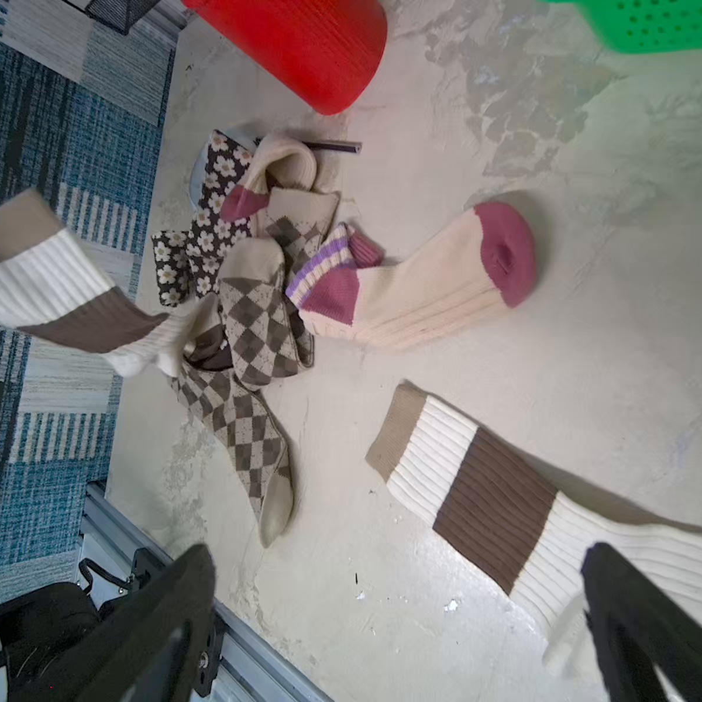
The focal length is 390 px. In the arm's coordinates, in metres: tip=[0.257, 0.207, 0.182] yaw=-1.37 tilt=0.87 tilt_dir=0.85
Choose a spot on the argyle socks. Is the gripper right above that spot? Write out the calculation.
Argyle socks: pixel (262, 316)
Going straight down, the gripper lands at: (569, 491)
Error right in the picture ≈ -0.257 m
Error up in the picture ≈ 0.129 m
Picture right, in the arm's axes = (cos(yaw), sin(yaw)) = (cos(-1.37), sin(-1.37)) = (0.199, -0.980)
Picture up, in the arm's axes = (-sin(yaw), cos(yaw)) = (0.980, 0.199)
Move = error right × picture right + error up × picture up = -0.257 × (0.199, -0.980) + 0.129 × (0.980, 0.199) = (0.075, 0.278) m
New position = tip + move = (0.257, 0.207) + (0.075, 0.278) = (0.332, 0.485) m
Distance to move = √(0.075² + 0.278²) = 0.288 m
Lined up (within 0.02 m)? 0.288 ≥ 0.02, so no
